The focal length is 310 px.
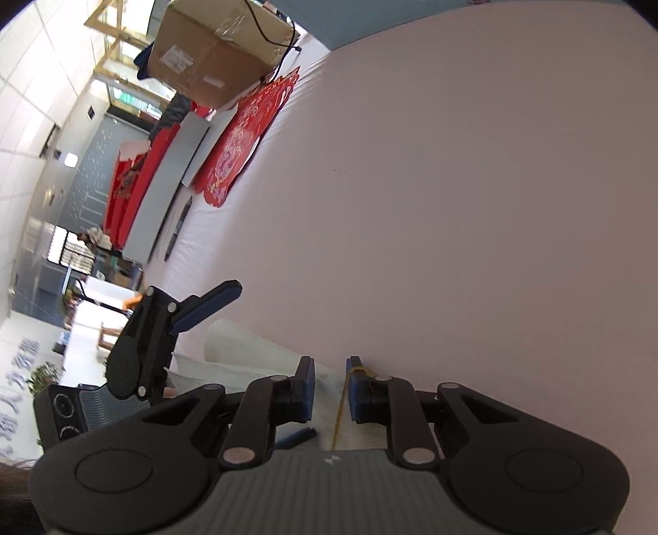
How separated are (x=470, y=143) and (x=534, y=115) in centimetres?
5.0

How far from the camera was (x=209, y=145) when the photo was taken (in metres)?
0.627

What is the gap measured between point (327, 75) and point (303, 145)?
13.0 cm

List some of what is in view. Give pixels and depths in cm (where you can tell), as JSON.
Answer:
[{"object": "pale pink table", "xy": [473, 198], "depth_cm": 16.0}, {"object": "white folded cloth shopping bag", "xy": [247, 350]}, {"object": "thin yellow cord", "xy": [339, 416]}]

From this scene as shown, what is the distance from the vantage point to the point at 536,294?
123 mm

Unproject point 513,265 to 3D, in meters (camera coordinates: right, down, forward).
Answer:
(0.092, -0.014, 0.136)

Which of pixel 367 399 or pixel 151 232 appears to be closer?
pixel 367 399

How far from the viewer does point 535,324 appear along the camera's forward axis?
121mm

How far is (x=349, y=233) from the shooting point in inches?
8.90

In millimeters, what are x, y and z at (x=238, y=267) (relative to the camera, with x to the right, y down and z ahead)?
(-103, -29, 336)

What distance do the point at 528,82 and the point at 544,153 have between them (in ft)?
0.225

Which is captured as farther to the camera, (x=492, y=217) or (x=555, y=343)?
(x=492, y=217)

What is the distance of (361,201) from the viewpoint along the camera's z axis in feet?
0.741

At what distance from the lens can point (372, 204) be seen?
0.711 ft

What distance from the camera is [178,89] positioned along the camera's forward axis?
0.712 meters

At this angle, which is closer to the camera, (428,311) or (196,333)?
(428,311)

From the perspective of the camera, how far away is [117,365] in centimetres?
20.3

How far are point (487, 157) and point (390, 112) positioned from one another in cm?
11.2
